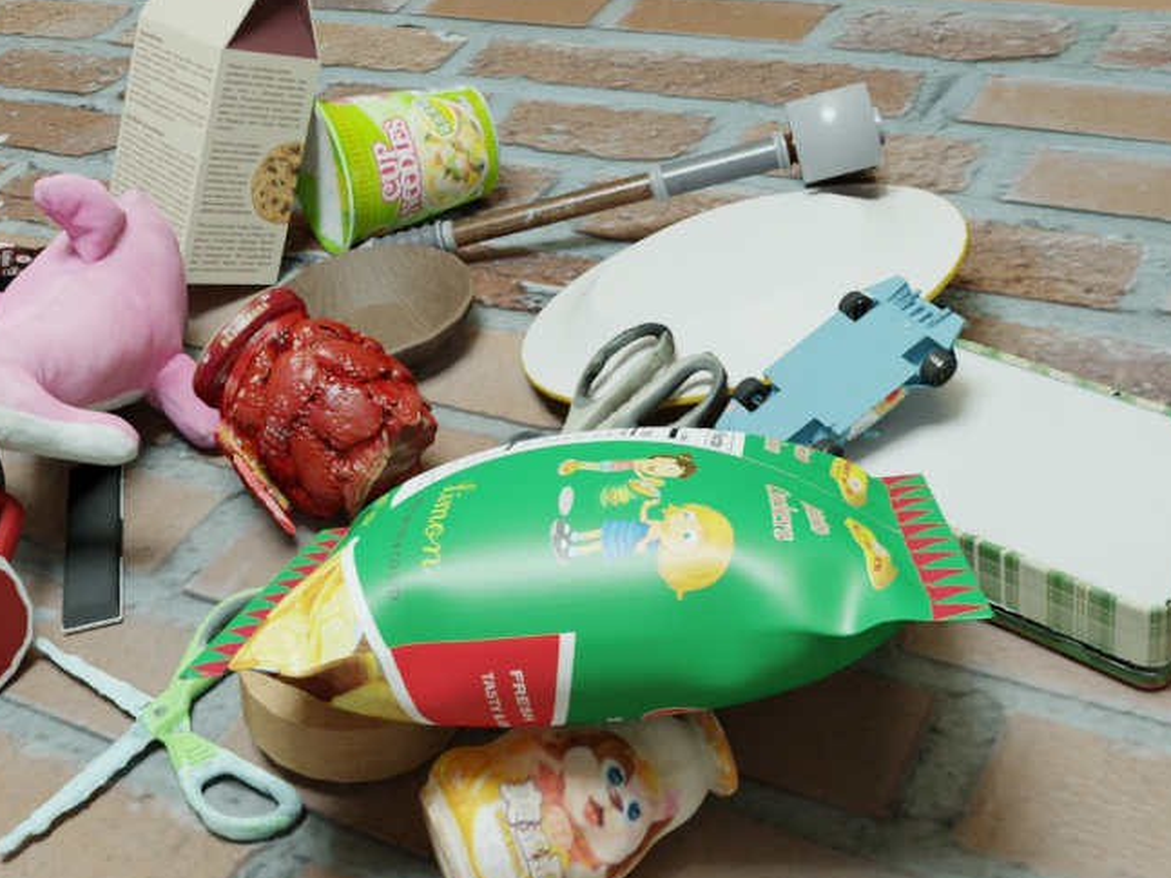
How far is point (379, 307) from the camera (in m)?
0.899
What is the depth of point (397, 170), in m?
0.965
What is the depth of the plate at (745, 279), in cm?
84.1
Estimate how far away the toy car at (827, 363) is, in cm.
71.0
